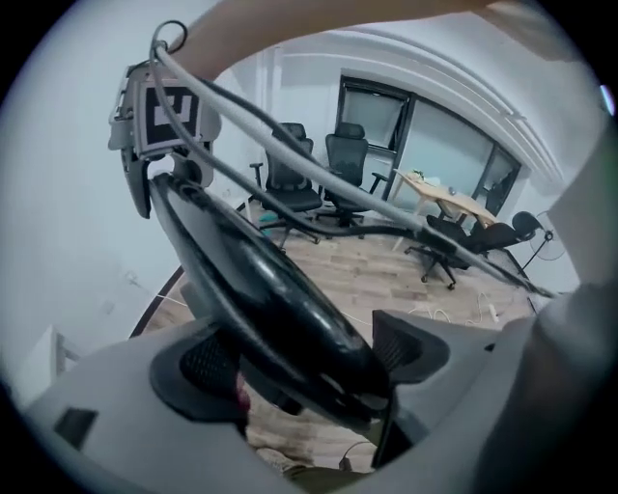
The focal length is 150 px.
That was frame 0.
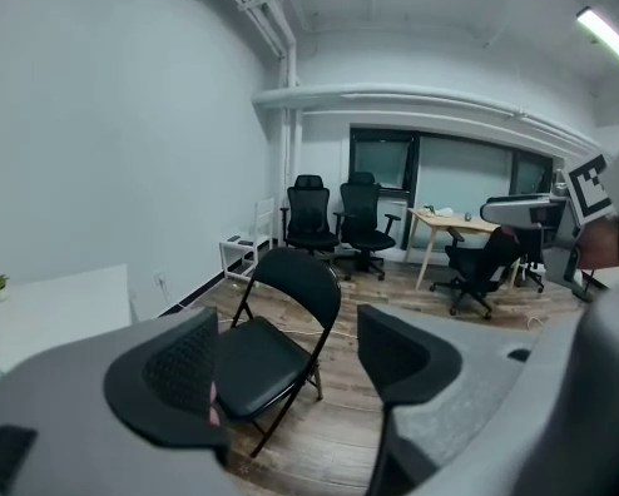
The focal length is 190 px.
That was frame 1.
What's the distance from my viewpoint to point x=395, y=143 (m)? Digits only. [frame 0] 1.7
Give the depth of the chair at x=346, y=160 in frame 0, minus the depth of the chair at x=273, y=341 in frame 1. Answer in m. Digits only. 0.7
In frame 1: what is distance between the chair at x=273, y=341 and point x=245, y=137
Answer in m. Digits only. 2.0
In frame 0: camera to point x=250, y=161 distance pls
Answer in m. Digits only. 1.9
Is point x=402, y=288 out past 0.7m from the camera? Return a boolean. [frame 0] true
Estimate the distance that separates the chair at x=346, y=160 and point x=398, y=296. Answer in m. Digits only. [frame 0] 1.5
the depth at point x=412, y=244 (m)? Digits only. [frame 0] 1.7
